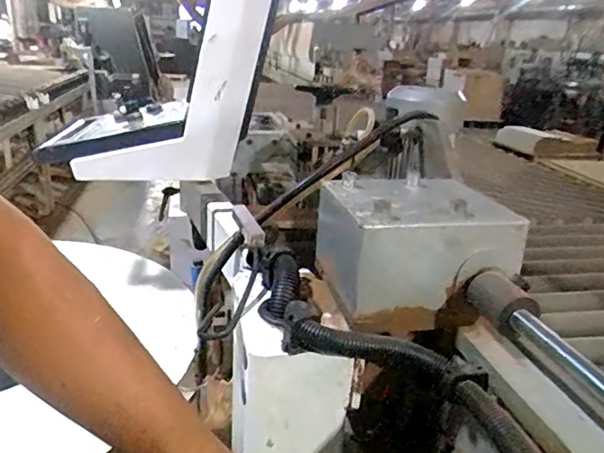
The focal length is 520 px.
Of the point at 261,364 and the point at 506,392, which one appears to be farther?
the point at 261,364

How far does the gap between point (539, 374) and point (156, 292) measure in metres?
0.755

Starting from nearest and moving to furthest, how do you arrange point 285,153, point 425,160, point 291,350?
point 291,350
point 425,160
point 285,153

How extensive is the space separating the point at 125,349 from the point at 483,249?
30.9cm

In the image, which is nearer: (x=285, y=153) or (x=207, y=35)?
(x=207, y=35)

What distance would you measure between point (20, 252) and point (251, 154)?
1038 millimetres

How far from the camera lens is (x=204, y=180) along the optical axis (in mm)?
892

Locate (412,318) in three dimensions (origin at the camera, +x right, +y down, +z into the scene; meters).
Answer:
(0.100, 0.084, 0.469)

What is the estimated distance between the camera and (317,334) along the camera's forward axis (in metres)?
0.442

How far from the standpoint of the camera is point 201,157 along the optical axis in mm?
894

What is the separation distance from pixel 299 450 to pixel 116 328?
0.704 ft

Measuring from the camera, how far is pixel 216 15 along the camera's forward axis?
32.51 inches

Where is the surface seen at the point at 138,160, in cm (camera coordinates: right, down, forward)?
(-29.0, -11.8, 91.6)

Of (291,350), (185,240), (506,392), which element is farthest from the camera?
(185,240)

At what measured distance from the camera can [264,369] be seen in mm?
459

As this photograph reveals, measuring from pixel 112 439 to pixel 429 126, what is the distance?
1.801 feet

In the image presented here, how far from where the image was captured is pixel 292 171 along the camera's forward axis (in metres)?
1.312

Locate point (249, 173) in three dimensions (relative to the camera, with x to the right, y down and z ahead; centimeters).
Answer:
(-14.5, -14.5, 141.9)

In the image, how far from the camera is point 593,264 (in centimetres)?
119.0

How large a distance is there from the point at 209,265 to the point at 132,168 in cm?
28.3

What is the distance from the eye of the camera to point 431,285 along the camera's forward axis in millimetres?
465

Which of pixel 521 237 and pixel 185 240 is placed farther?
pixel 185 240

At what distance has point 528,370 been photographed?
1.363ft
